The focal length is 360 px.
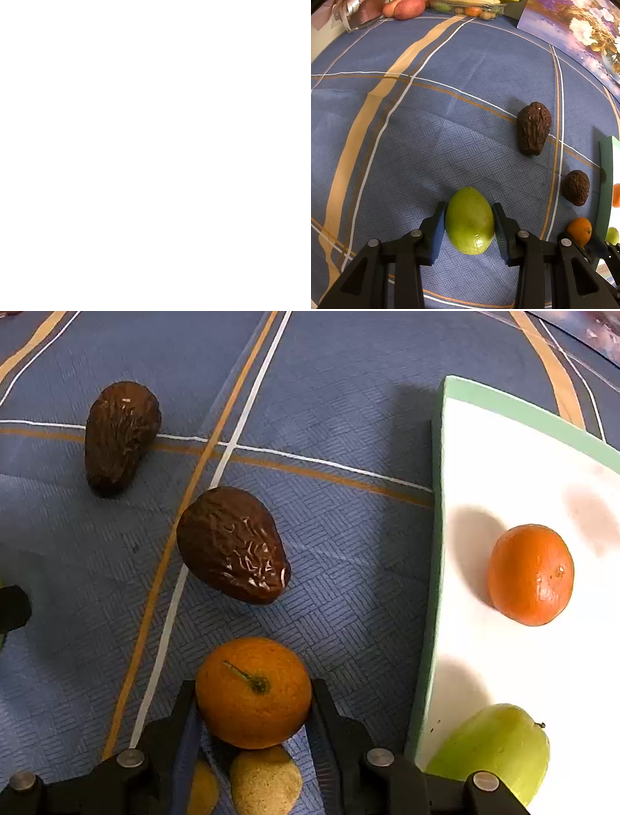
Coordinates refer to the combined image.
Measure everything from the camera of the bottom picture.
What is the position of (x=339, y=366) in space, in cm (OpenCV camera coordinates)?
(2.1, -11.3, 18.5)

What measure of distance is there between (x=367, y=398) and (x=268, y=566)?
115 mm

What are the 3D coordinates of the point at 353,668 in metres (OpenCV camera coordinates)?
(0.016, 0.038, 0.126)

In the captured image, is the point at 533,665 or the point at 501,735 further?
the point at 533,665

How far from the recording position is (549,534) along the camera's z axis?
0.116 meters

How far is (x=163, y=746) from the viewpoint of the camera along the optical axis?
0.244ft

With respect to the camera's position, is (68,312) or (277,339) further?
(68,312)

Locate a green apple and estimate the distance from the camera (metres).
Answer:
[492, 752], 0.085 metres

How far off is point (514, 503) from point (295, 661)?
131mm

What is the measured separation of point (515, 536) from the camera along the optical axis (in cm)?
12.1

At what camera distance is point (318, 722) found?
0.304 feet

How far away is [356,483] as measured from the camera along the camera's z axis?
156 mm

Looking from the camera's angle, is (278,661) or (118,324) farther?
(118,324)

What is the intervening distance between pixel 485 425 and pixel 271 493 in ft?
0.395

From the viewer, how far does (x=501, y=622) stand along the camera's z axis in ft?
0.437

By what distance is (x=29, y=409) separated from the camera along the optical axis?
0.172 meters

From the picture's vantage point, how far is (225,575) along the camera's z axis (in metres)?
0.116

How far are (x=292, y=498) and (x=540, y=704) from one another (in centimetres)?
13.8
